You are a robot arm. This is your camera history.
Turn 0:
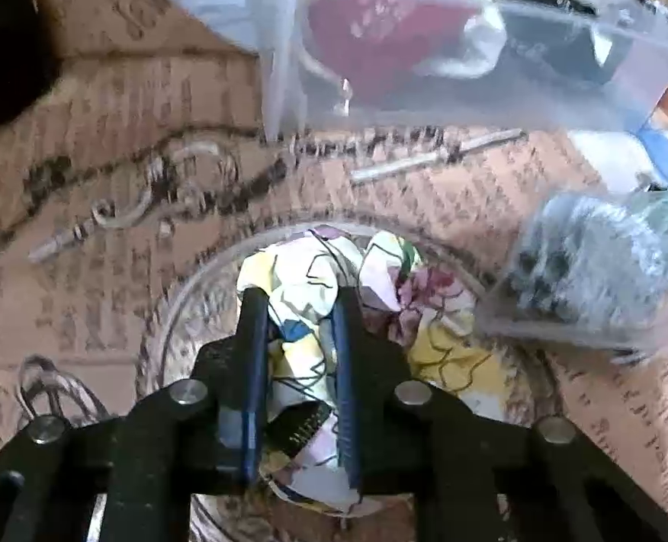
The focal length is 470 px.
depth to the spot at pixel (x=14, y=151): 181mm
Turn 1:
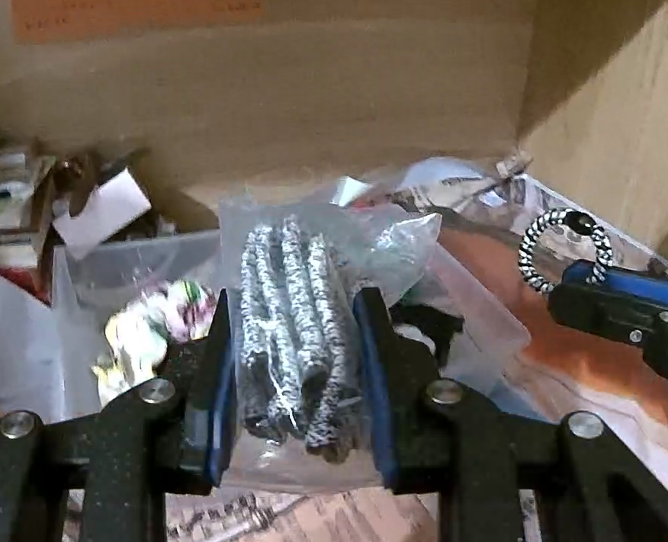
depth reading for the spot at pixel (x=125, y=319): 222mm
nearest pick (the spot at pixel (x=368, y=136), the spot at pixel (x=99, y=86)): the spot at pixel (x=99, y=86)
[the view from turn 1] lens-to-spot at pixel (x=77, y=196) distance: 287mm
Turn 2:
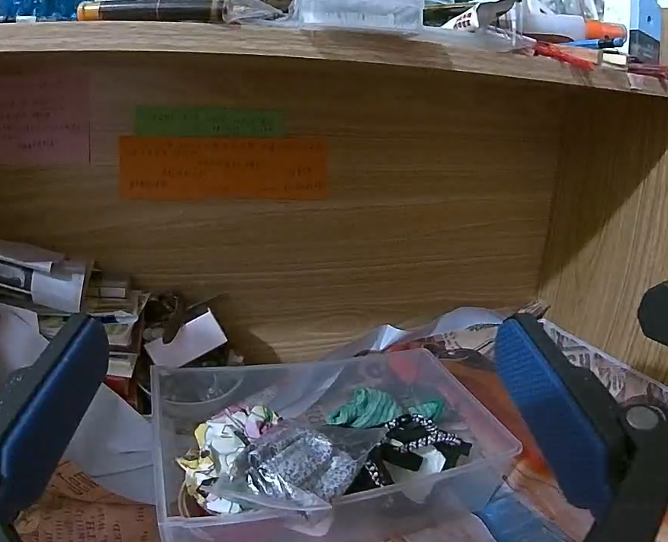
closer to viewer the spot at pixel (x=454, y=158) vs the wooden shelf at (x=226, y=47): the wooden shelf at (x=226, y=47)
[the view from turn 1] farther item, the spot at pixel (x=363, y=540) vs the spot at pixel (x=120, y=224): the spot at pixel (x=120, y=224)
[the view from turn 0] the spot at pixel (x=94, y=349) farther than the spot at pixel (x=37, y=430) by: 65mm
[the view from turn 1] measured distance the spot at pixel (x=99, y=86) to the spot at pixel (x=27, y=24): 81mm
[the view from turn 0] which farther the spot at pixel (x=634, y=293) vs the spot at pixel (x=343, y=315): the spot at pixel (x=634, y=293)
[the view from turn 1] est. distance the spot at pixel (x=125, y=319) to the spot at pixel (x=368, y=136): 315mm
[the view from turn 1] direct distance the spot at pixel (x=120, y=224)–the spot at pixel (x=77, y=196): 40mm
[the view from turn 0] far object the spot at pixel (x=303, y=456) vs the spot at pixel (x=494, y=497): the spot at pixel (x=303, y=456)
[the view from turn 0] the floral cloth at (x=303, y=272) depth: 118mm
